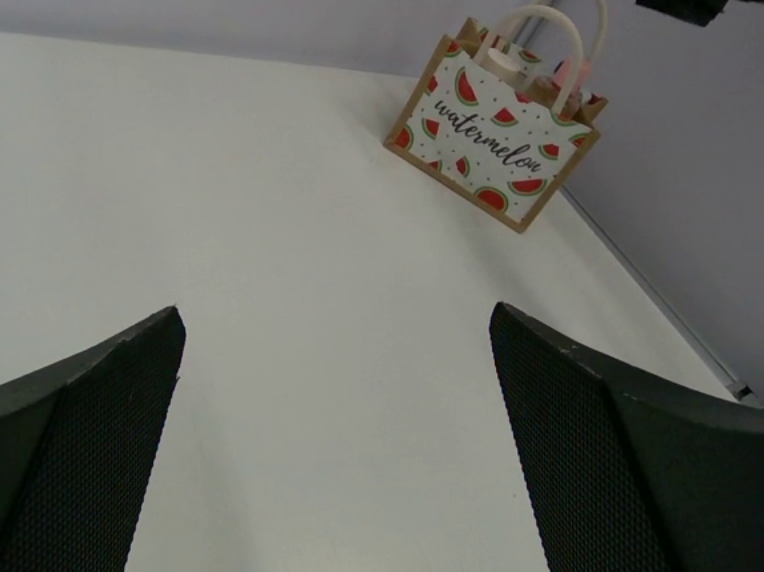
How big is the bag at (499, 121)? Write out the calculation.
Physical span ≈ 23.6 cm
Edges: (455, 190), (566, 17)
Span in the image = √((566 − 455)² + (190 − 17)²) = 206 px
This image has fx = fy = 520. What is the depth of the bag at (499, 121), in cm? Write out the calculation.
Depth = focal length × physical span ÷ span in the image = 520 × 23.6 ÷ 206 = 59.6 cm
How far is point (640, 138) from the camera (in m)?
0.78
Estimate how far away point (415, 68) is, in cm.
88.9
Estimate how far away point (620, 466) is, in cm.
7.9
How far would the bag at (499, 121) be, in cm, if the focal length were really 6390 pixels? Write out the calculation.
Depth = focal length × physical span ÷ span in the image = 6390 × 23.6 ÷ 206 = 732.1 cm
